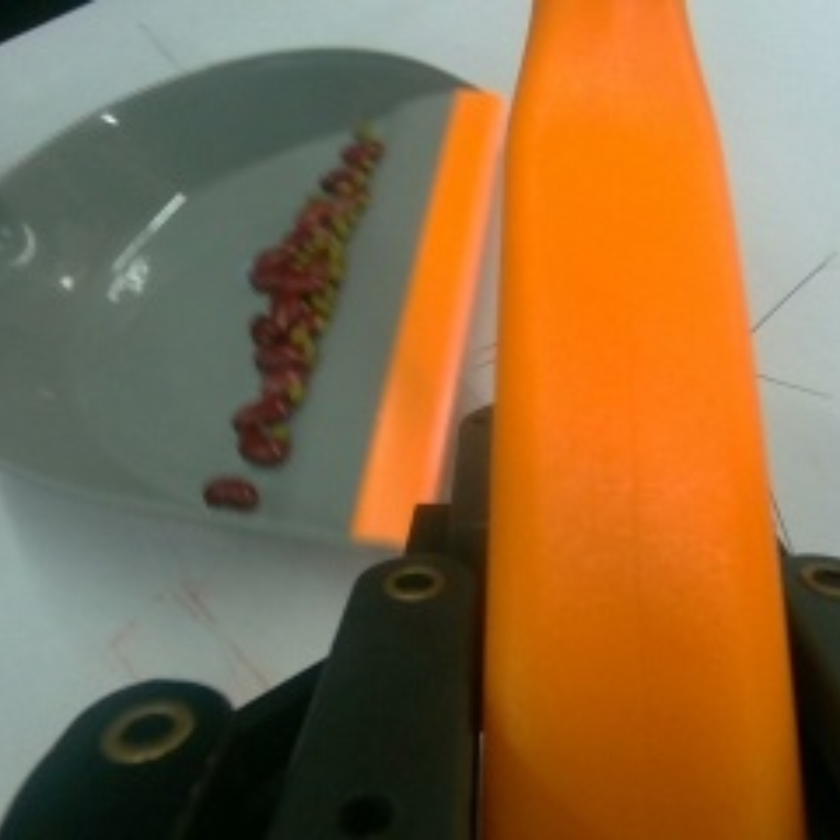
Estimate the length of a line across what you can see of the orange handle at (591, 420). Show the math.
Physical span ≈ 2.6 cm
Opposite edges: (495, 420), (757, 420)
Apparent span = 757 - 495 = 262 px
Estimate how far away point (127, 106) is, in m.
0.262
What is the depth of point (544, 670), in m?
0.066
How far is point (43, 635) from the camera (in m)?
0.202
